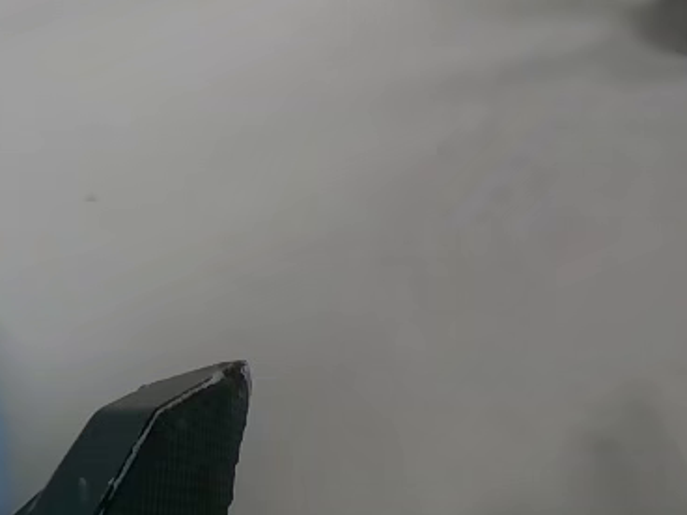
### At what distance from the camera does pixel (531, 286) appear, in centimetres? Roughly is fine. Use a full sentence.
Measured from the camera, pixel (531, 286) is 15cm away.

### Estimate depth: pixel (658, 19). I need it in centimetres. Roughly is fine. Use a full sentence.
The depth of pixel (658, 19) is 20cm.

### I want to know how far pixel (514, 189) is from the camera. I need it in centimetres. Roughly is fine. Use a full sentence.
Pixel (514, 189) has a depth from the camera of 17cm.

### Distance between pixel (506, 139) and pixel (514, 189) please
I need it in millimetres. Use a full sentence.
The 3D distance between pixel (506, 139) and pixel (514, 189) comes to 17mm.

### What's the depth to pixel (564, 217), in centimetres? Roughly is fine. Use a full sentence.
Looking through the camera, pixel (564, 217) is about 16cm away.

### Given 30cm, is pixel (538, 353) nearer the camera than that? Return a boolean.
True

